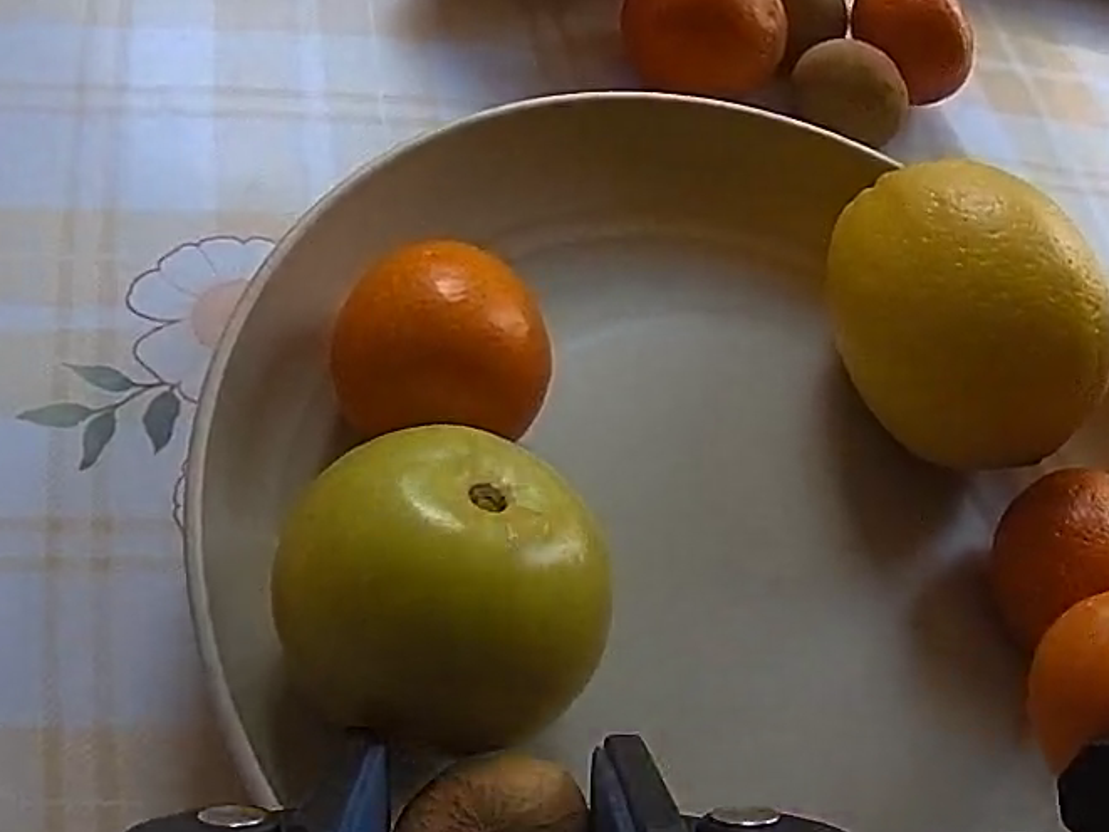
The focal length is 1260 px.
(1) After rotating this photo by 180 degrees, is the glossy green apple @ (435,567) to the left or right of the lemon @ (975,324)?
A) left
B) right
Solution: B
(2) Trimming a strip off just one side edge, which side, right or left, would you crop to cut out the glossy green apple @ (435,567) but keep the lemon @ (975,324)?
A) left
B) right
Solution: A
